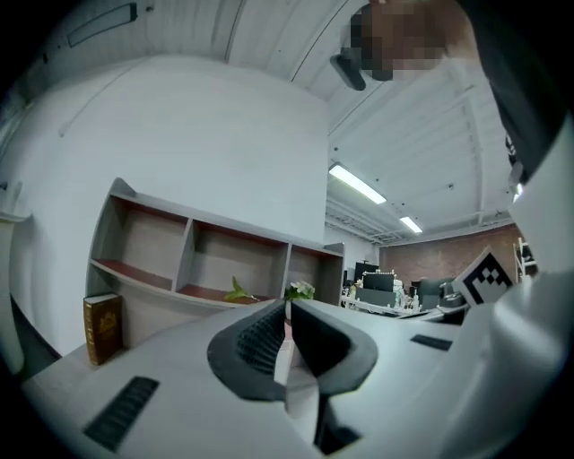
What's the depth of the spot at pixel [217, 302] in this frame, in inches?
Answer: 12.6 in
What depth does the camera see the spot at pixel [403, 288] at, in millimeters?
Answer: 2102 mm
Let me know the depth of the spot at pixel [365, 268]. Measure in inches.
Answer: 146.5 in
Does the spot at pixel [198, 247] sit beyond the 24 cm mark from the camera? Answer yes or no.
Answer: Yes
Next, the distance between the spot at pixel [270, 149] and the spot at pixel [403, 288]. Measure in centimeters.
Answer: 326.5 cm
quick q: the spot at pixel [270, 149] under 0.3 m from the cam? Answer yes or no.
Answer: No
